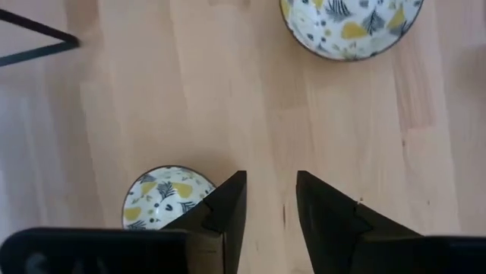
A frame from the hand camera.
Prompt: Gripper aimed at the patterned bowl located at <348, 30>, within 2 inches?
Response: No

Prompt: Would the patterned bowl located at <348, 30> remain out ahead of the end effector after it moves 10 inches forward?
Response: No

